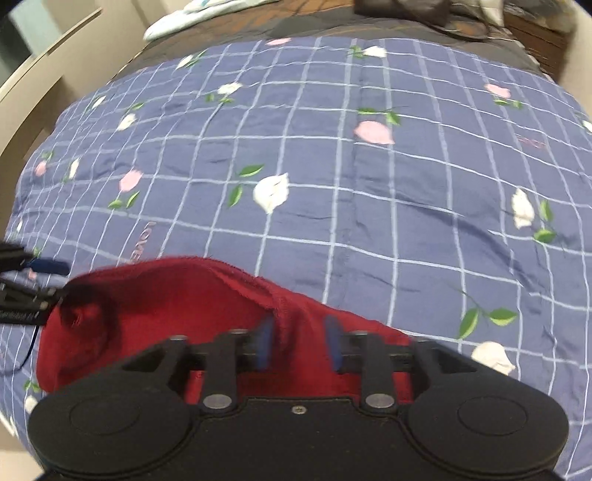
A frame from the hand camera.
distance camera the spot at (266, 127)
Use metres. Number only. 0.348
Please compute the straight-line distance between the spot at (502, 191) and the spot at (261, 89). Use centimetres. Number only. 38.3
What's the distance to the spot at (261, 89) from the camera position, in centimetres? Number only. 39.0
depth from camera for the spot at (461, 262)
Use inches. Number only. 9.5
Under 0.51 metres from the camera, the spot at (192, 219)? yes
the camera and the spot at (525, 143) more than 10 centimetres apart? yes
